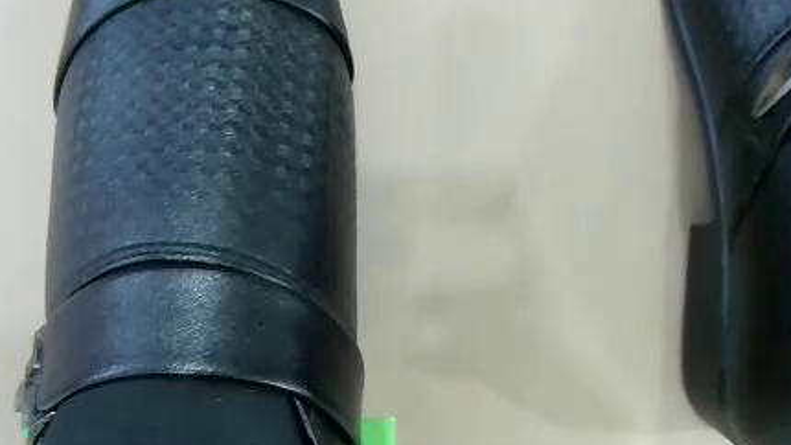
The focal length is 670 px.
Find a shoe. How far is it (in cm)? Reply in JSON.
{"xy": [194, 388], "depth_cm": 11.1}
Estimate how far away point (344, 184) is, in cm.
14.5
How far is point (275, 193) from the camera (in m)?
0.13
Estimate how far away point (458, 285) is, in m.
0.21
